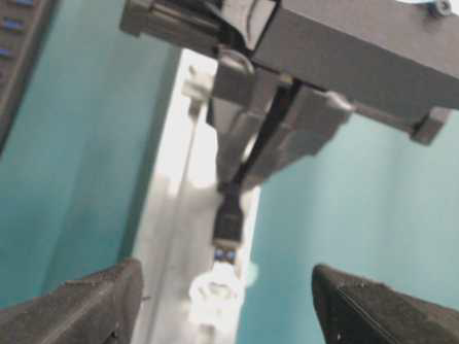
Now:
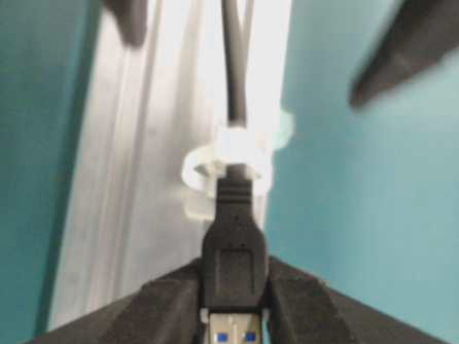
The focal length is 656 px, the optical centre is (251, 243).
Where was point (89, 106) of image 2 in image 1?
[134, 250]
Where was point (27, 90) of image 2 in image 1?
[91, 237]
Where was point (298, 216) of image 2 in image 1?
[259, 330]
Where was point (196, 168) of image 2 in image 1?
[199, 289]
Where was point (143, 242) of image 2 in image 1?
[161, 335]
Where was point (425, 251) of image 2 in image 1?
out of view
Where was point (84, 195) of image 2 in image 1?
hidden
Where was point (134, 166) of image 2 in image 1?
[159, 288]
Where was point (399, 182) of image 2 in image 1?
hidden
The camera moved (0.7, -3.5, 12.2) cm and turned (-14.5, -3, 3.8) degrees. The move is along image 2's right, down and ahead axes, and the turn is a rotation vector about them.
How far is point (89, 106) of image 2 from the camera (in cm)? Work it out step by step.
Same point in image 1: (134, 250)
Lens distortion: small
Corrected for the turn = (134, 250) rotated by (14.5, 3, -3.8) degrees = (162, 88)
Disparity in x = 162 - 89 = 73 px
Pixels from centre = 162 - 251 = -89 px
Depth = (focal length × move right - pixels from centre × move ahead) / disparity = (656 × 0.7 - (-89) × 12.2) / 73 = (459.2 - (-1085.8)) / 73 = 1545 / 73 = 21.2 cm
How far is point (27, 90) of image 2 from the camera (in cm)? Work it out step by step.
Same point in image 1: (91, 237)
Lens distortion: small
Corrected for the turn = (91, 237) rotated by (14.5, 3, -3.8) degrees = (117, 78)
Disparity in x = 117 - 27 = 90 px
Pixels from centre = 117 - 251 = -134 px
Depth = (focal length × move right - pixels from centre × move ahead) / disparity = (656 × 0.7 - (-134) × 12.2) / 90 = (459.2 - (-1634.8)) / 90 = 2094 / 90 = 23.3 cm
